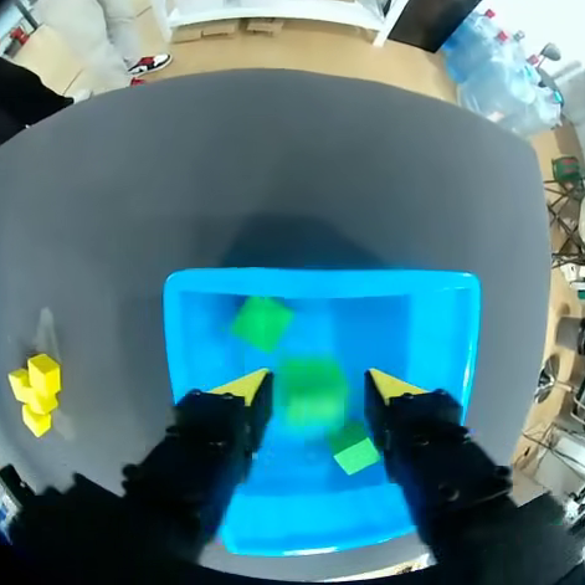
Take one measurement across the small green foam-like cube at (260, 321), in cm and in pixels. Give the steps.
Physical size ≈ 3.4 cm
Endpoints: (239, 309), (282, 334)
Apparent size = sqrt((282 - 239)^2 + (334 - 309)^2) = 50 px
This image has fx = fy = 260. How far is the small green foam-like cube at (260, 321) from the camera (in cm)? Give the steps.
Depth = focal length * physical size / apparent size = 260 * 3.4 / 50 = 17.7 cm
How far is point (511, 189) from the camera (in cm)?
22.6
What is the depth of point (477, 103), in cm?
91.7
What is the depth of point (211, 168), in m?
0.171
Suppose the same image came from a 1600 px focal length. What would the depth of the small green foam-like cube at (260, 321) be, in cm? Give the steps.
Depth = focal length * physical size / apparent size = 1600 * 3.4 / 50 = 108.8 cm
